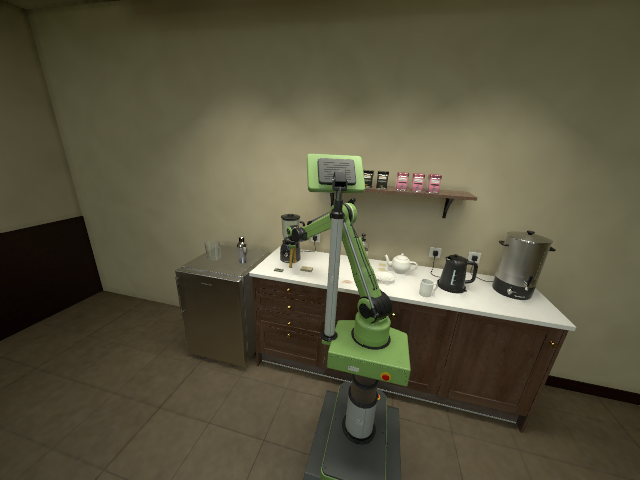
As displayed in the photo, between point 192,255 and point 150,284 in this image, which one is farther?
point 150,284

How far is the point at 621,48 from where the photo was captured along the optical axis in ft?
4.769

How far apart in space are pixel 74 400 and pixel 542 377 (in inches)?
124.82

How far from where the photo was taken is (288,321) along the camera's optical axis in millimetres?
2001

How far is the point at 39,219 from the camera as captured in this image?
100.24 inches

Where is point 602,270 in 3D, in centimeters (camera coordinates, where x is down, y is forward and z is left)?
(21.2, 181.9, -196.8)

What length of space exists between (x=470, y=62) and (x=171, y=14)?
7.189 feet

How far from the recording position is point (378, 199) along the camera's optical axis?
2.045 meters

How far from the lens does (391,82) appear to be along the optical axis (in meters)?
1.776

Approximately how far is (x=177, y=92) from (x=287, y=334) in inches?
85.60

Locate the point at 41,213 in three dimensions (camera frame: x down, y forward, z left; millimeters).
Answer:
(-259, 2555, 2725)

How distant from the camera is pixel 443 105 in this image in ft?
5.721

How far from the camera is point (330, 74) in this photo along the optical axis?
1.852 metres

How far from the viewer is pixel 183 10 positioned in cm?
196.0

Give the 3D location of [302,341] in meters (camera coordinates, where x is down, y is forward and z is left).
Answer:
(0.789, 2.029, 0.136)

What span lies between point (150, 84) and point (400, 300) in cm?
264.6

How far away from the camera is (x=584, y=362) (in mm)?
2049

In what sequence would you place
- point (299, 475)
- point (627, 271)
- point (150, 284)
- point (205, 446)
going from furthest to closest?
point (150, 284), point (627, 271), point (205, 446), point (299, 475)

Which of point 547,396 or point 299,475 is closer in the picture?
point 299,475

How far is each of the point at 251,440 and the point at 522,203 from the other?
7.883 feet

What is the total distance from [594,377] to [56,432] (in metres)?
3.877

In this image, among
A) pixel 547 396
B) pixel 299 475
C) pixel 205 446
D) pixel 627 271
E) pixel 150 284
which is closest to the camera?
pixel 299 475

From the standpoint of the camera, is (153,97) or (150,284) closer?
(153,97)
